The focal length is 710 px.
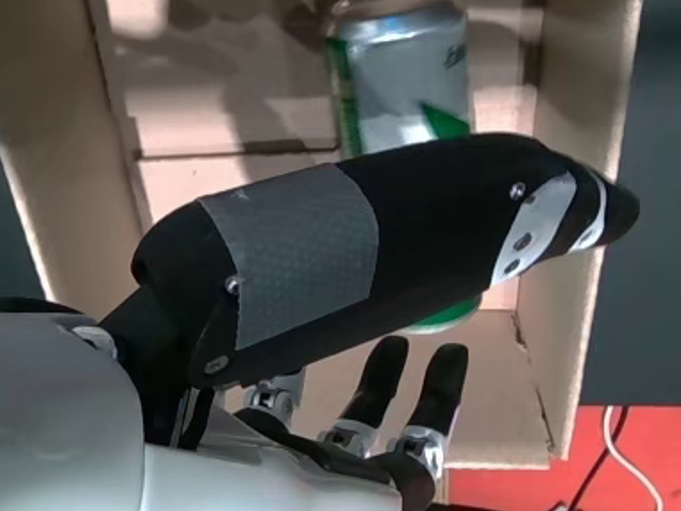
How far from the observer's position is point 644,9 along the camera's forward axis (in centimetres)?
28.1

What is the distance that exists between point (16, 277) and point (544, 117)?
11.27 inches

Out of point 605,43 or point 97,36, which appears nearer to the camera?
point 605,43

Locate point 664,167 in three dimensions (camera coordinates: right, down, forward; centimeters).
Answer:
(14.6, -4.0, 32.1)

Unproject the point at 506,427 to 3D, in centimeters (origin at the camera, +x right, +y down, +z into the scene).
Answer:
(7.0, 7.2, 30.2)

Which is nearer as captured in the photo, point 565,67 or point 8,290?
point 565,67

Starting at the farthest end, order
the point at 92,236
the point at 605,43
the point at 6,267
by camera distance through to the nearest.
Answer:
the point at 6,267, the point at 92,236, the point at 605,43

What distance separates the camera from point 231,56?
11.71 inches

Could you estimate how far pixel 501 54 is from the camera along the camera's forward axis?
29.1cm

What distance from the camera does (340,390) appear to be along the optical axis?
30.9cm

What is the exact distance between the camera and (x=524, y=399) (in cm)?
31.3

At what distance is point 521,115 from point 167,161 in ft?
0.533

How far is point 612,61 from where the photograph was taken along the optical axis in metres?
0.207

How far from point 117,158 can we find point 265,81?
0.077 meters

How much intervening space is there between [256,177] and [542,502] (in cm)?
160.1

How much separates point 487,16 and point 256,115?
0.352ft

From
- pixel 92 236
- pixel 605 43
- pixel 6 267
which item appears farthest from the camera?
pixel 6 267

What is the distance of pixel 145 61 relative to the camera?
0.300m

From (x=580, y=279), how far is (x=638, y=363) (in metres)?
0.166

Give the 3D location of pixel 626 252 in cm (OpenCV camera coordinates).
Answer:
(14.0, -0.2, 34.9)

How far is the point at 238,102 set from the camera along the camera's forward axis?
310 millimetres

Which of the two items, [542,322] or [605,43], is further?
[542,322]

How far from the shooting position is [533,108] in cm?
30.5
